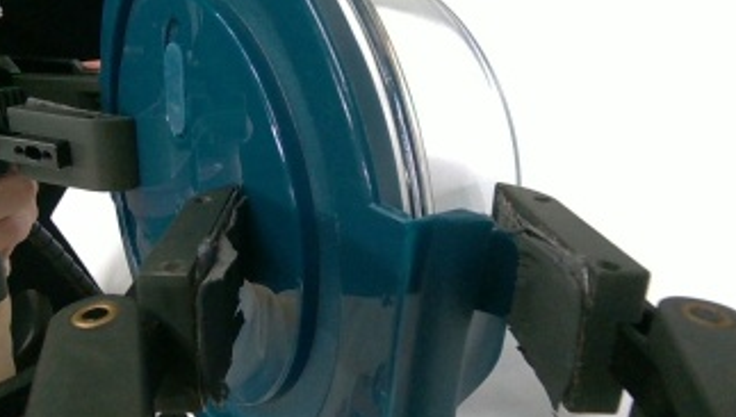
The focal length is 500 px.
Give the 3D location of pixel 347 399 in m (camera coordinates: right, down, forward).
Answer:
(-0.004, 0.032, 0.085)

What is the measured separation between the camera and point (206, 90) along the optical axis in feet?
0.347

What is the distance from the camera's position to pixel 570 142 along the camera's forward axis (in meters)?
0.180

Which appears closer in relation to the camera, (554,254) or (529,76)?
(554,254)

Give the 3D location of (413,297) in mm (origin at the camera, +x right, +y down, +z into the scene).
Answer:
(6, 12, 71)

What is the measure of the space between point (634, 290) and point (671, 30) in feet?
0.468

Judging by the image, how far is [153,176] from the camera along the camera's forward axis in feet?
0.525

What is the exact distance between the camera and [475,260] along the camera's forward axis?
7.7 centimetres

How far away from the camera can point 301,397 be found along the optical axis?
9.8 cm

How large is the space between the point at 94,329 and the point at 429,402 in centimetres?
5.0

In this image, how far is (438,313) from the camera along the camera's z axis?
0.074m

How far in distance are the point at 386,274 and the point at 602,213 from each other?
11.9cm

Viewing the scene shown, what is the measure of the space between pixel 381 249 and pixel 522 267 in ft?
0.086

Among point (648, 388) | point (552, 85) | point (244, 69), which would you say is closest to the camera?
point (648, 388)

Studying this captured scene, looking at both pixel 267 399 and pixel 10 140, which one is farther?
pixel 10 140

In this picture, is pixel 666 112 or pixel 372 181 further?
pixel 666 112

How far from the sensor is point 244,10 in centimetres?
8.8

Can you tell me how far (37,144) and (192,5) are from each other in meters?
0.088

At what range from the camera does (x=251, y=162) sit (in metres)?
0.094

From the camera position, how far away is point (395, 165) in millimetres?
74

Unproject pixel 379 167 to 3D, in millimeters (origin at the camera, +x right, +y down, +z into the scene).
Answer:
(2, -6, 72)

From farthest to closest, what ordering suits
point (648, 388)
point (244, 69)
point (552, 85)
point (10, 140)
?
point (552, 85) > point (10, 140) > point (244, 69) > point (648, 388)
